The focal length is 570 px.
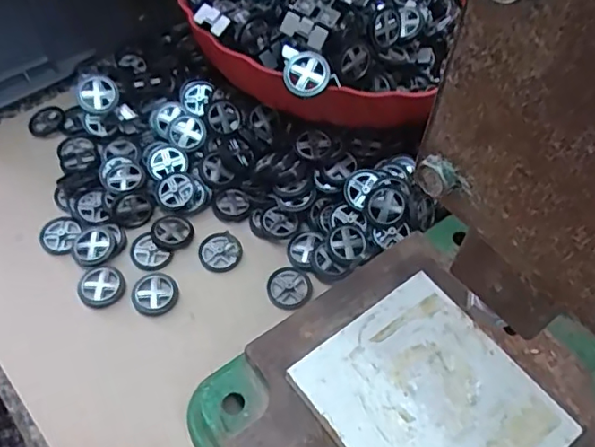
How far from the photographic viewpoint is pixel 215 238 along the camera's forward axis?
0.372 m

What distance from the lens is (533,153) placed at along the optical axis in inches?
4.72

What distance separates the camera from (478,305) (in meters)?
0.309

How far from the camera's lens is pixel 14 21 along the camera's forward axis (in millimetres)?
403

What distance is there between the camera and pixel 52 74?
1.442ft

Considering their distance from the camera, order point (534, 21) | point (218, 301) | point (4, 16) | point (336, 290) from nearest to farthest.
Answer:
point (534, 21) → point (336, 290) → point (218, 301) → point (4, 16)

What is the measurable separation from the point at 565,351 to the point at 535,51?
0.236 metres

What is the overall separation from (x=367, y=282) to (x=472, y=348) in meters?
0.066

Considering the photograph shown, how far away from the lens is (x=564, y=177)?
0.117 meters

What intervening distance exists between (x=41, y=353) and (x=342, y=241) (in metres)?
0.191

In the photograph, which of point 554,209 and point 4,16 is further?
point 4,16

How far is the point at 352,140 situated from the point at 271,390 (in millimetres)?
184

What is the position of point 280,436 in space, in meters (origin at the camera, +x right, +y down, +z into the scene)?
(-0.008, 0.101, 0.268)

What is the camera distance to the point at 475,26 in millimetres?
114

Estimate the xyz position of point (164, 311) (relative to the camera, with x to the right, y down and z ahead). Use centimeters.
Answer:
(-8.1, 5.3, 34.3)

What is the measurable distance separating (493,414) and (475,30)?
207 millimetres

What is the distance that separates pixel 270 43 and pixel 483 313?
8.36 inches

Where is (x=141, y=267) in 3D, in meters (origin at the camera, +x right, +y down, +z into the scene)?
(-0.100, 0.028, 0.364)

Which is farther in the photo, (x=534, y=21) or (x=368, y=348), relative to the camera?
(x=368, y=348)

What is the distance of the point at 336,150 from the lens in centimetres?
38.1

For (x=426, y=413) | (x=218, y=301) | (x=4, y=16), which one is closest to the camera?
(x=426, y=413)

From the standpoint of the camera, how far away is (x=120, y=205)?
36.8 centimetres

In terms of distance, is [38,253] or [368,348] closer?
[368,348]
